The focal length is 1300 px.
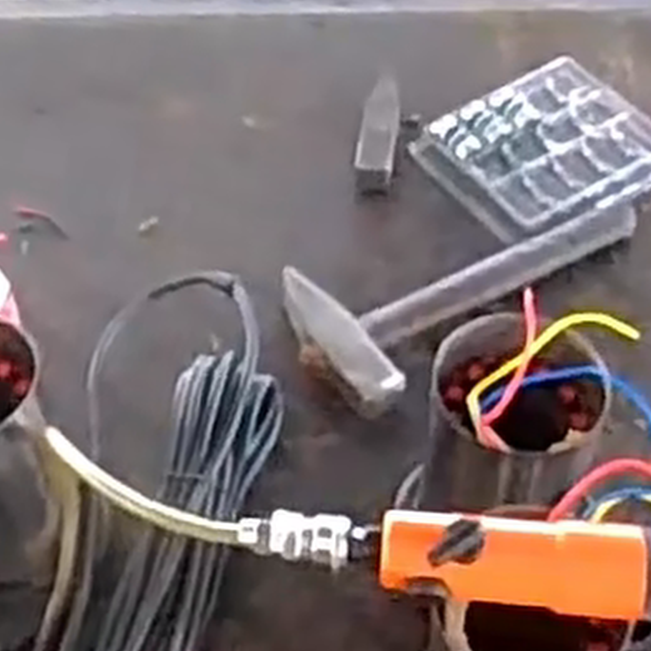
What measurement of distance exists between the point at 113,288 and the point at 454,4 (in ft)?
1.34

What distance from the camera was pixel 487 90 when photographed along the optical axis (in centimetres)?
107.8

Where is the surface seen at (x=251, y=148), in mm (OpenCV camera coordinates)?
(-61, -145, 1058)

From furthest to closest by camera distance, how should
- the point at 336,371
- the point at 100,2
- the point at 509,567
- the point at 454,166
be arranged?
the point at 100,2 > the point at 454,166 > the point at 336,371 > the point at 509,567

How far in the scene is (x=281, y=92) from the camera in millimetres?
1084

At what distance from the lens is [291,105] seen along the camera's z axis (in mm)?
1077

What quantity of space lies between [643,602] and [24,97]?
27.37 inches

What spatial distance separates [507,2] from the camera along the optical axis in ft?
3.76

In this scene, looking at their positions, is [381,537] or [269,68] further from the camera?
[269,68]

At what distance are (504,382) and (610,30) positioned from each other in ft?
1.87

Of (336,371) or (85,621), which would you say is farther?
(336,371)

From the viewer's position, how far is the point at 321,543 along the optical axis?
23.30 inches

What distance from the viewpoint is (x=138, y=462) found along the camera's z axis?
905 mm

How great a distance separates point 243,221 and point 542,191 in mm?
234

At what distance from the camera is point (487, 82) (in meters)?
1.08

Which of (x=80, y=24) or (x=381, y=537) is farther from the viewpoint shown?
(x=80, y=24)

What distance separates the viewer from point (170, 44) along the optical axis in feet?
3.60

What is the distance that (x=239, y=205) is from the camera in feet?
3.38

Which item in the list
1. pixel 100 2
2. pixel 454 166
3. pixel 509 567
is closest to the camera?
pixel 509 567

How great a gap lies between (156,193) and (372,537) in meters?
0.51

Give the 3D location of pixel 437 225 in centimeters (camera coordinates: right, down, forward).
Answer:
(8.6, -7.7, 99.1)

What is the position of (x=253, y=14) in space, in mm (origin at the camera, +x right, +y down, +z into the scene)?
(-63, -274, 1122)

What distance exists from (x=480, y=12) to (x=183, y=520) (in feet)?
2.16
